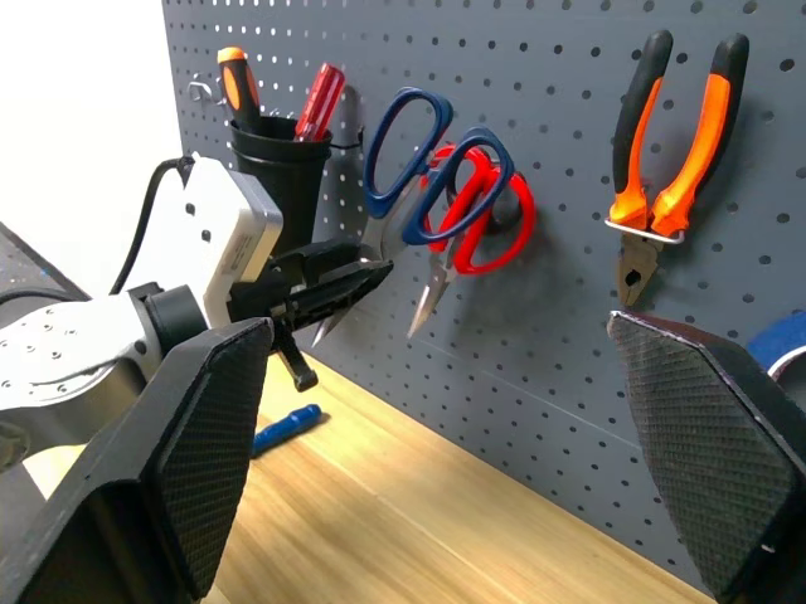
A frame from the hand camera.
Which direction would be a mistaken instruction for sliding from the orange-and-black-handled pliers at (x=236, y=74) over to the dark blue-handled scissors at (x=398, y=223) in this image, left or right?
[a] right
[b] left
-> [b]
To blur out the orange-and-black-handled pliers at (x=236, y=74) for privacy, which half of the image should I blur, left or right?
[a] left
[b] right
-> [a]
If a sonar at the camera pinged, whose echo would come back first, the orange-and-black pliers at (x=647, y=229) or the small blue-handled screwdriver at (x=300, y=420)?
[a] the orange-and-black pliers
[b] the small blue-handled screwdriver
-> [a]
Is it accurate to tell a viewer of this photo that the orange-and-black pliers at (x=647, y=229) sits on the left side of the dark blue-handled scissors at (x=398, y=223)?
[a] yes
[b] no
-> [b]
If your gaze crosses the photo side to side and lands on the orange-and-black pliers at (x=647, y=229) earlier than the small blue-handled screwdriver at (x=300, y=420), which edge is it heading toward, left or right?
[a] left
[b] right
-> [a]
